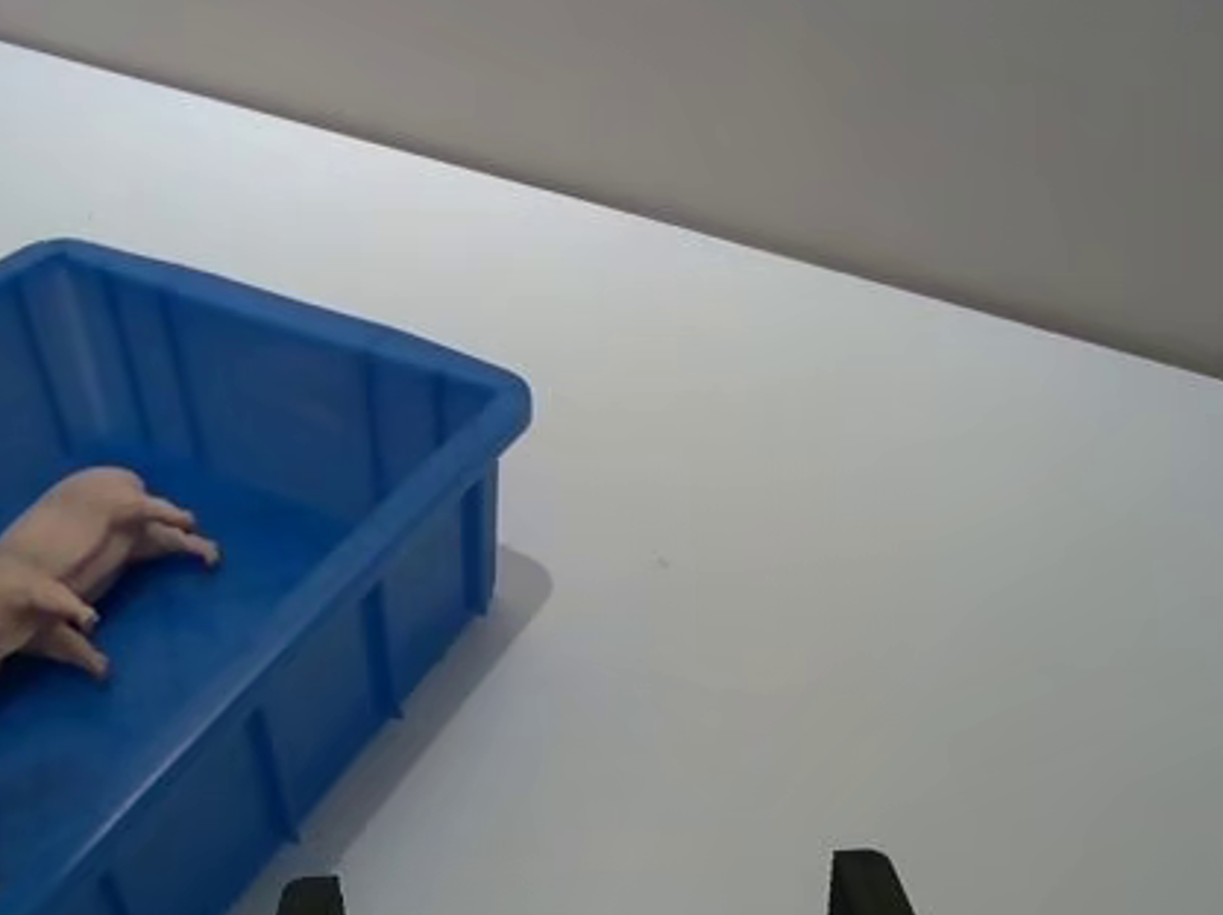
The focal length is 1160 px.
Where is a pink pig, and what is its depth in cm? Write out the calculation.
Pixel: (21, 599)
Opposite edges: (6, 531), (104, 674)
Size in pixels = √((104 - 6)² + (674 - 531)²) = 173 px
True size ≈ 4.9 cm
Distance = focal length · true size / size in pixels = 1160 · 4.9 / 173 = 32.9 cm
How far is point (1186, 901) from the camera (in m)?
0.283
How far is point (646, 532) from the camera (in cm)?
38.1
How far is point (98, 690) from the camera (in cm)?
32.0
